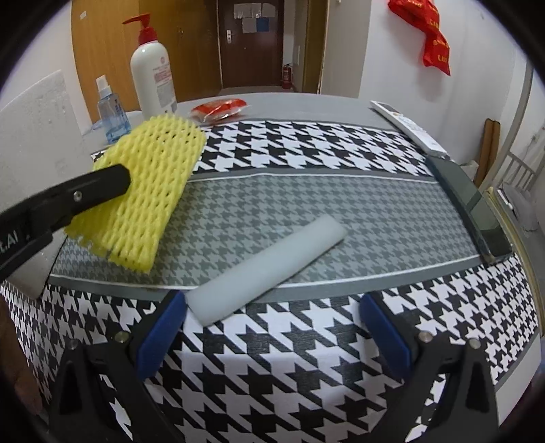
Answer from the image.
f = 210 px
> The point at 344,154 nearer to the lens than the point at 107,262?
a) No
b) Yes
a
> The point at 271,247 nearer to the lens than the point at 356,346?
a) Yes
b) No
b
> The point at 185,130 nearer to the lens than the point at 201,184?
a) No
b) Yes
b
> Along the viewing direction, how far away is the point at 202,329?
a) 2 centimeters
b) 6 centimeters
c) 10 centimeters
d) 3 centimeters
c
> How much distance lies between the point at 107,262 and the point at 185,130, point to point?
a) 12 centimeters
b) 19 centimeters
a
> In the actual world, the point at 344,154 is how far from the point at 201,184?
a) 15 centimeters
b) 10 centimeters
a
